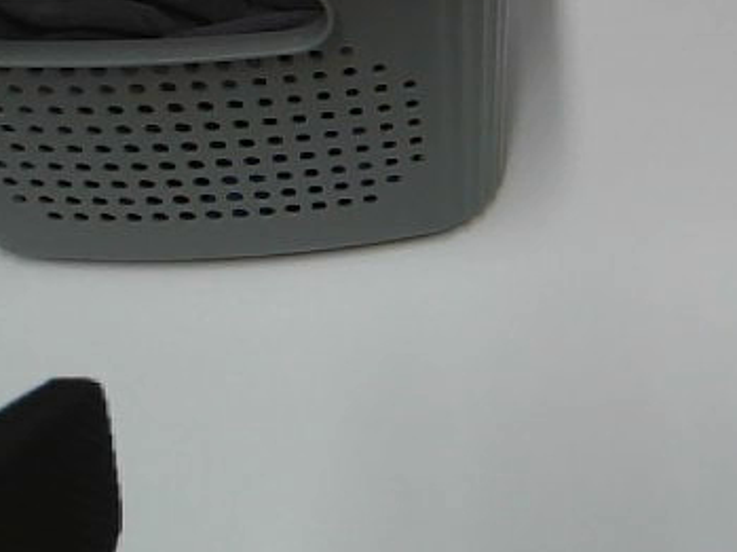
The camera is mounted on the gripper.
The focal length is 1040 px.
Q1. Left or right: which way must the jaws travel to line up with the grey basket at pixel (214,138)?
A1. Left.

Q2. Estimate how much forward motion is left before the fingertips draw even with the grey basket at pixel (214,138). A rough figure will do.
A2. About 26 centimeters.

